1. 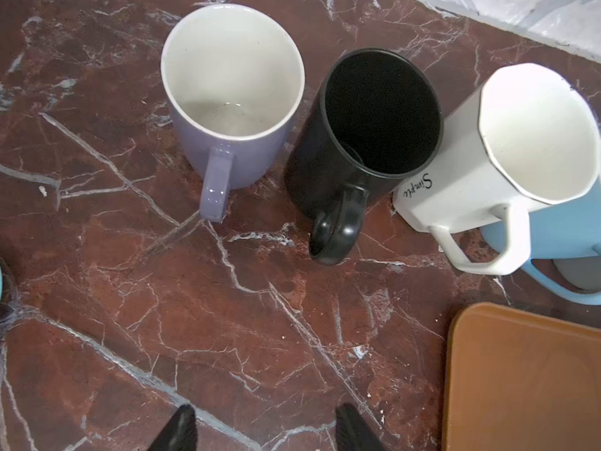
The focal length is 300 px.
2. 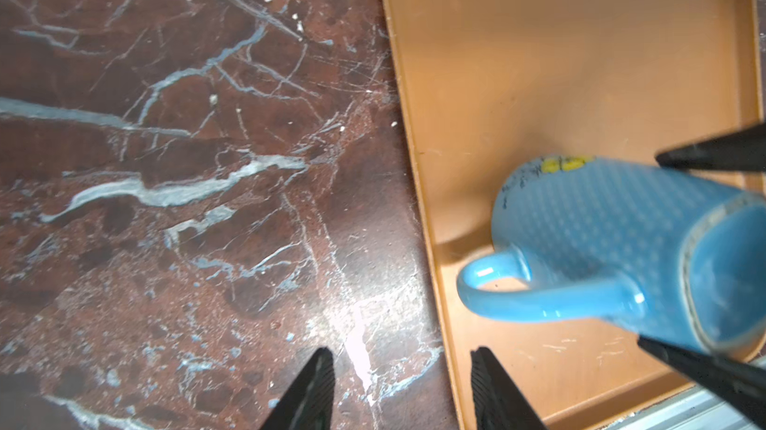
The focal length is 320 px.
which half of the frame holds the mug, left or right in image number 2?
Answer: Right
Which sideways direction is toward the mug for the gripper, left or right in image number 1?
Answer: Right
